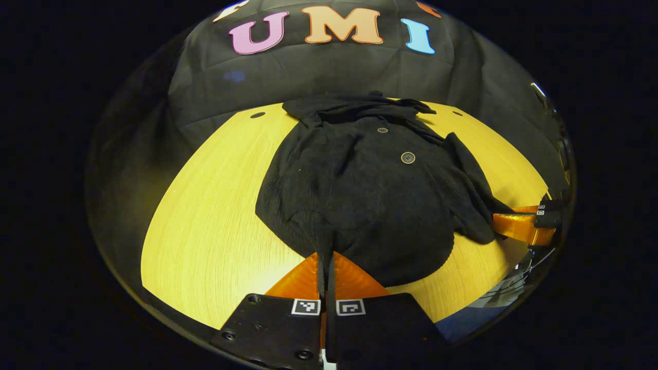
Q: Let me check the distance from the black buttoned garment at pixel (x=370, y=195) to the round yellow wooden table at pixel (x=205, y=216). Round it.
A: Roughly 21 cm.
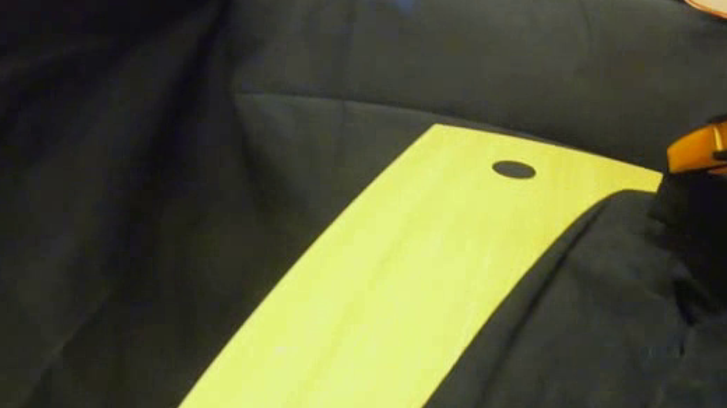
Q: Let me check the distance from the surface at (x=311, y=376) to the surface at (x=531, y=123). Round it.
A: Roughly 61 cm.
